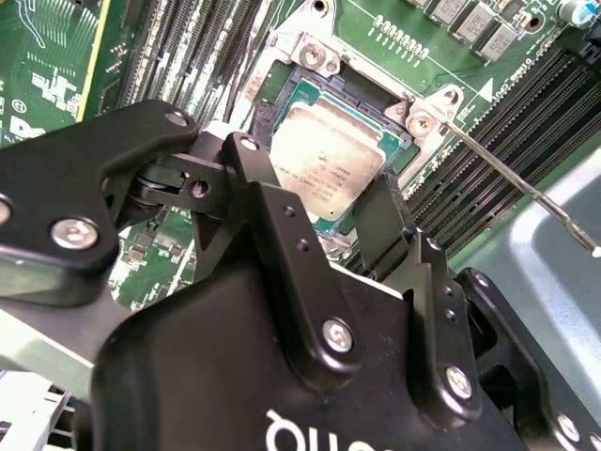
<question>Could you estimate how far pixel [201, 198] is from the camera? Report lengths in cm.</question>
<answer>Around 10.8 cm</answer>
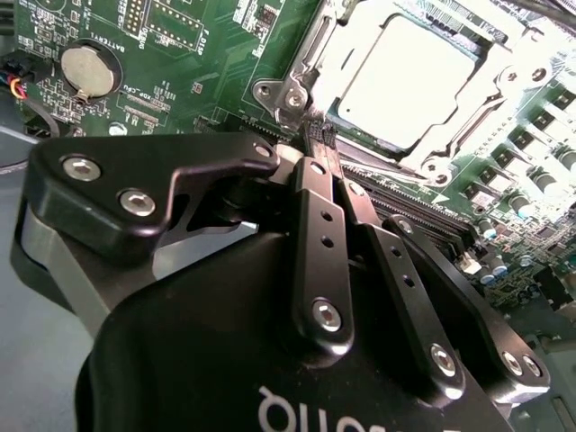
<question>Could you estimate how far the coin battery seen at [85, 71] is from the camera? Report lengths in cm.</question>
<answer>Around 13.9 cm</answer>
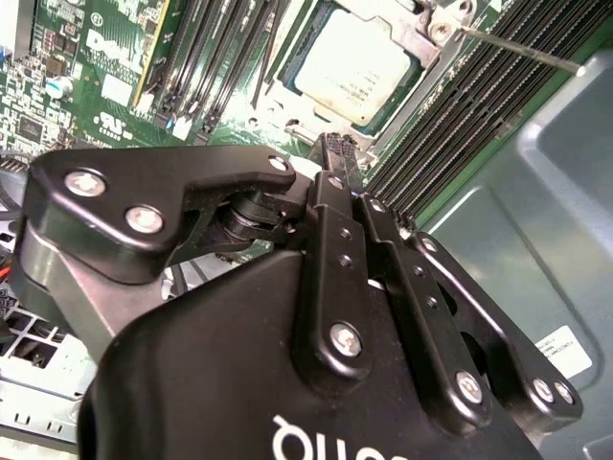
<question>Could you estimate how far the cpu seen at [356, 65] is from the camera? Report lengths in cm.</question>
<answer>Around 17.1 cm</answer>
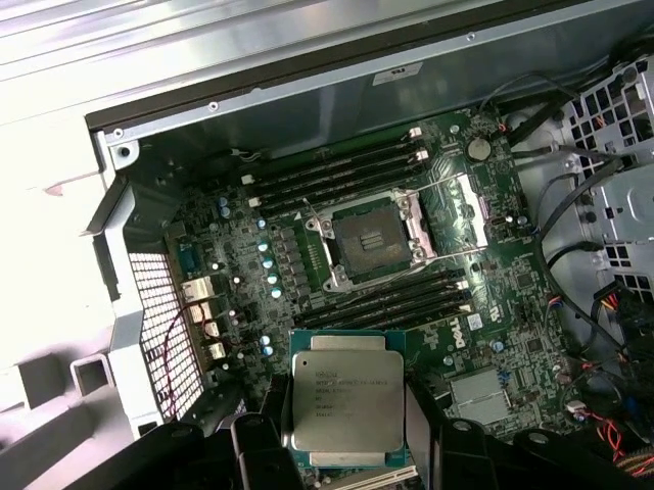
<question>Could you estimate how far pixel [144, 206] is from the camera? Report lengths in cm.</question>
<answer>Around 24.5 cm</answer>
